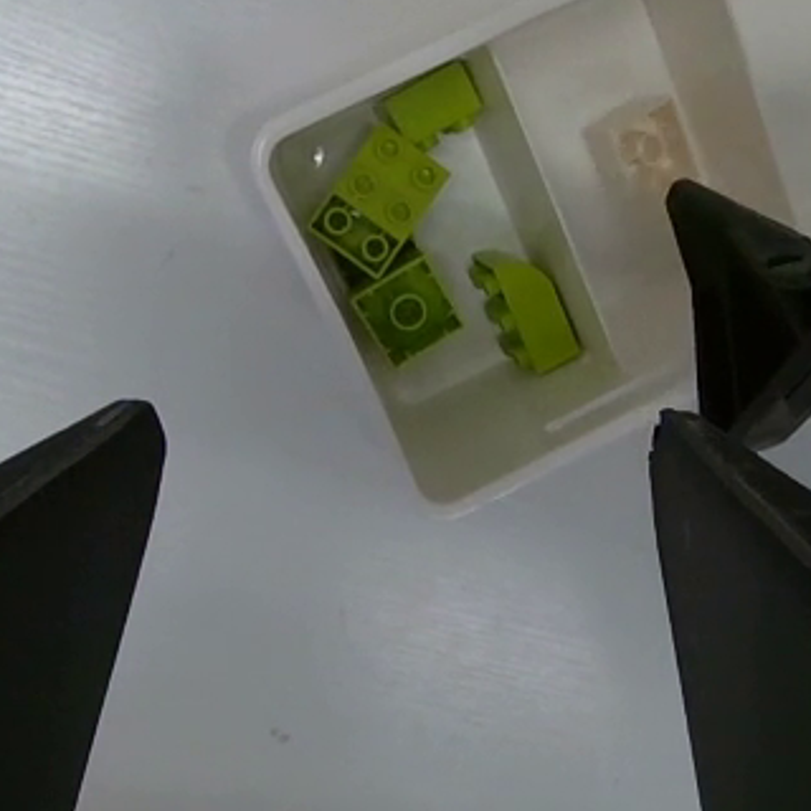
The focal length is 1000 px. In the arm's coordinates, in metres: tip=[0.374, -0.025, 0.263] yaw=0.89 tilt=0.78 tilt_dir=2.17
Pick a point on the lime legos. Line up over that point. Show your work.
Lime legos: pixel (421, 272)
Spot straight below the gripper: (246, 275)
Gap right in the image ≈ 0.061 m
Gap up in the image ≈ 0.003 m
Image right, in the arm's axes = (cos(yaw), sin(yaw)) = (cos(0.89), sin(0.89)) = (0.629, 0.777)
Image up, in the arm's axes = (-sin(yaw), cos(yaw)) = (-0.777, 0.629)
Move = gap right · image right + gap up · image up = 0.061 · (0.629, 0.777) + 0.003 · (-0.777, 0.629) = (0.036, 0.049) m
Target = tip + move = (0.374, -0.025) + (0.036, 0.049) = (0.410, 0.024) m
Length of the move = √(0.036² + 0.049²) = 0.061 m
Lined up already (within 0.02 m)? 0.061 ≥ 0.02, so no
